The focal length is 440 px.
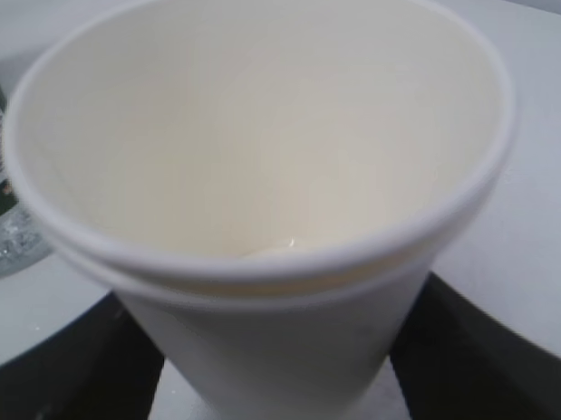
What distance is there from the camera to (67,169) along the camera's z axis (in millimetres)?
75

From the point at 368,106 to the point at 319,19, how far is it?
0.068 ft

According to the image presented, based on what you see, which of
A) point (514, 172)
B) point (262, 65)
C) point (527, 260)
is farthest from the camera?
point (514, 172)

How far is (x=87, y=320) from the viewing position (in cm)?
8.6

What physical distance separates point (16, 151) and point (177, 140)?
43mm

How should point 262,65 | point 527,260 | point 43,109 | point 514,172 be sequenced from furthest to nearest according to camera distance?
point 514,172 > point 527,260 > point 262,65 > point 43,109

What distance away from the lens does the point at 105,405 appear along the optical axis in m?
0.08

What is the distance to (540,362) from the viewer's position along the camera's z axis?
7.2 cm

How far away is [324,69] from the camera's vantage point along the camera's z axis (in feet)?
0.32

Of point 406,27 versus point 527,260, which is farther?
point 527,260

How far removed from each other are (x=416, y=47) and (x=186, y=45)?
0.146 ft

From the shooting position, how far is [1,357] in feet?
0.51

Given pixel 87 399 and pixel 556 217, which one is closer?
pixel 87 399

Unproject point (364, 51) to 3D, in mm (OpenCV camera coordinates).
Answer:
(17, -32, 89)

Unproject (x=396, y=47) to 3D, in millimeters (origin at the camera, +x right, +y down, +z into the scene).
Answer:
(22, -31, 83)

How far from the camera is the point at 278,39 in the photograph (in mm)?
94

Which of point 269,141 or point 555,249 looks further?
point 555,249

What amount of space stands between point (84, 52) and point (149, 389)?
0.07 m

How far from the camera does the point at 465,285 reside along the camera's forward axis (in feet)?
0.56

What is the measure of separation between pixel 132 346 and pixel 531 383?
71 mm

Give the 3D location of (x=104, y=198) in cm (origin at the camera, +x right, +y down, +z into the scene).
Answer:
(-3.4, -0.2, 8.6)

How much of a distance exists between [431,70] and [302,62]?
3.1 centimetres

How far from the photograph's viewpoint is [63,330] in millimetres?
83
